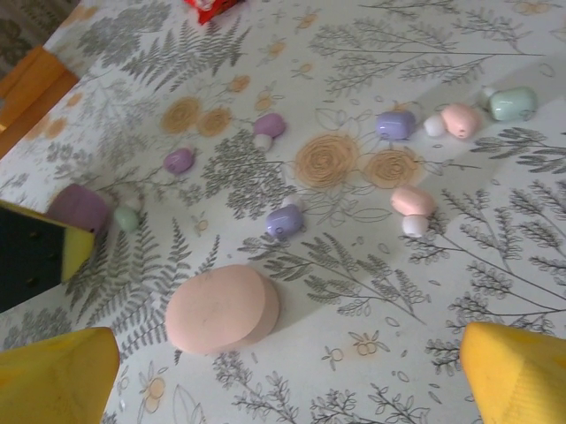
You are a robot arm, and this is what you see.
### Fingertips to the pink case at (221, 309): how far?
8.4 centimetres.

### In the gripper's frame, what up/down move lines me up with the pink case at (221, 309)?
Down: 4.3 centimetres.

